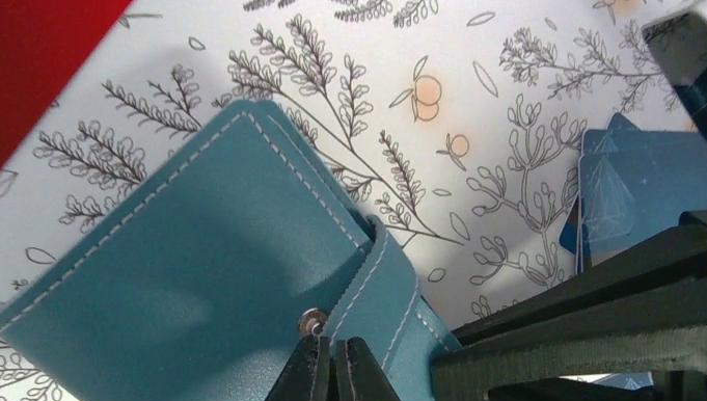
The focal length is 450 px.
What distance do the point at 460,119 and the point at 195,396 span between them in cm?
10.8

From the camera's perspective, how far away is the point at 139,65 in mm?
107

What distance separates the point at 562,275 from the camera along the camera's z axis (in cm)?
16.6

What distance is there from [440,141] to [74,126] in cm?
10.2

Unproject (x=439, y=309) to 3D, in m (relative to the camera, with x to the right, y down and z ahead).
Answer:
(0.028, 0.035, 0.147)

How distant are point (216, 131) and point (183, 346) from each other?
1.86 inches

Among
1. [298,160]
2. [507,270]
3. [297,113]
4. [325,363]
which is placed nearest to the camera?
[325,363]

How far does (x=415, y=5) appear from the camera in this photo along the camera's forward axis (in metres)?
0.134

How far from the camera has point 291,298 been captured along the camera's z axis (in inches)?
4.13

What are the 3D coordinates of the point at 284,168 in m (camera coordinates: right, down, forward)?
(-0.016, -0.007, 0.101)

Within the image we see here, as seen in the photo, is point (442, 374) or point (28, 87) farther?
point (442, 374)

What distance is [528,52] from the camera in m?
0.152

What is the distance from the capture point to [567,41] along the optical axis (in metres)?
0.157

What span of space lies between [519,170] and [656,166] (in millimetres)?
65

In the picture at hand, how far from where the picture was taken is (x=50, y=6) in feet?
0.324

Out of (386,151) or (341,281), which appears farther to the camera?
(386,151)

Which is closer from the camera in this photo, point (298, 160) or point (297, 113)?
point (298, 160)

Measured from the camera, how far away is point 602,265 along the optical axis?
0.130 m

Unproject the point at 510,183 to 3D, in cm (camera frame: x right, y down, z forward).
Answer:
(5.2, -0.6, 15.4)

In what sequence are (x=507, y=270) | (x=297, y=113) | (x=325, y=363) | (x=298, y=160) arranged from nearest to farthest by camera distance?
(x=325, y=363)
(x=298, y=160)
(x=297, y=113)
(x=507, y=270)

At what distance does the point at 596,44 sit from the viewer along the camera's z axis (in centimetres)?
16.2

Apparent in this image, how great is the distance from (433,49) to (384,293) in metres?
0.076
